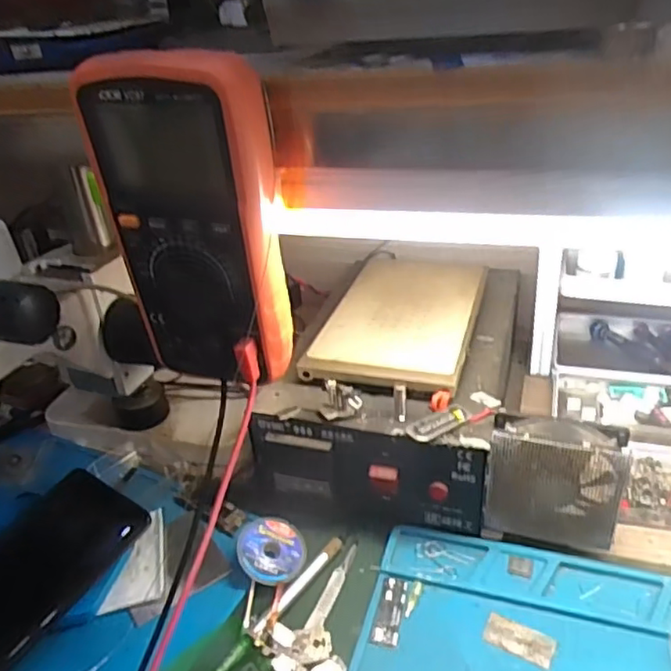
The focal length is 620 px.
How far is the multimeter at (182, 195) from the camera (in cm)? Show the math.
Endpoints: (161, 50), (214, 378)
Physical size: about 17.7 cm
Apparent size = sqrt((214 - 161)^2 + (378 - 50)^2) = 332 px
Depth = focal length * physical size / apparent size = 620 * 17.7 / 332 = 33.1 cm
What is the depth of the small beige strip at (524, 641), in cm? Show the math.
Endpoints: (485, 624), (554, 657)
Physical size: about 4.3 cm
Apparent size = sqrt((554 - 485)^2 + (657 - 624)^2) = 76 px
Depth = focal length * physical size / apparent size = 620 * 4.3 / 76 = 35.1 cm
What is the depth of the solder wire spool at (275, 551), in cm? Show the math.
Endpoints: (236, 551), (306, 551)
Physical size: about 4.7 cm
Apparent size = 306 - 236 = 70 px
Depth = focal length * physical size / apparent size = 620 * 4.7 / 70 = 41.6 cm
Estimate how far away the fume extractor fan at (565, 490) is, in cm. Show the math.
Endpoints: (486, 469), (625, 491)
Physical size: about 9.1 cm
Apparent size = sqrt((625 - 486)^2 + (491 - 469)^2) = 141 px
Depth = focal length * physical size / apparent size = 620 * 9.1 / 141 = 40.0 cm
